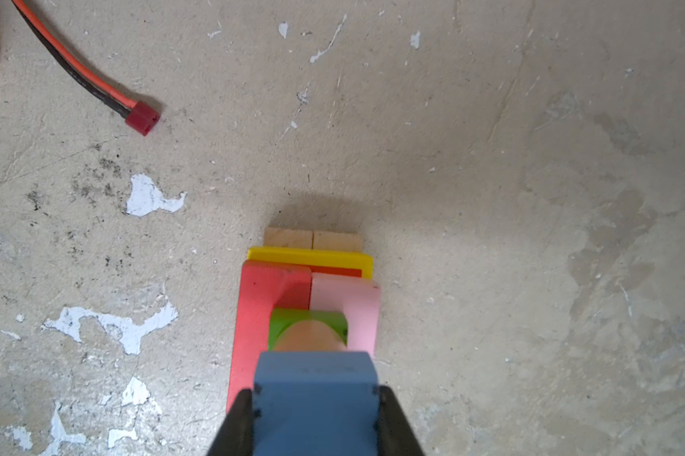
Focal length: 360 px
Were both items moved onto the same ray from the camera without changing their distances, which would be the occluded one, the tower at column 309, row 279 or the slightly blurred blue block at column 314, row 433?
the tower
Assuming identical actual sizes, which would cover fewer pixels: the slightly blurred blue block at column 314, row 433 or the tower at column 309, row 279?
the tower
Suppose a haze effect is added that grows stronger toward the top of the picture; which of the tower at column 309, row 279 or the slightly blurred blue block at column 314, row 433 looks hazier?
the tower
